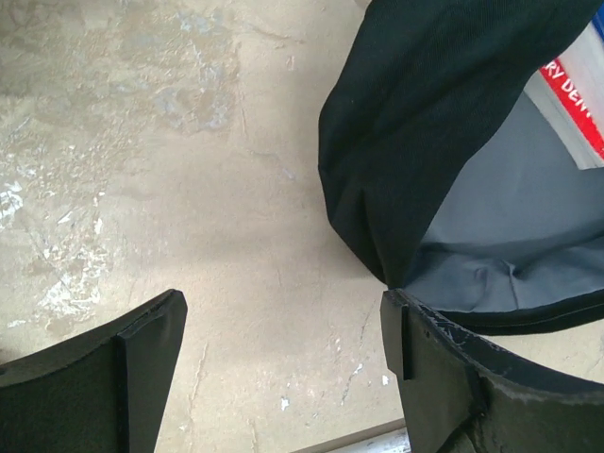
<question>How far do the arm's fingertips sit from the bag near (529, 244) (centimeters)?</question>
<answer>22.0</answer>
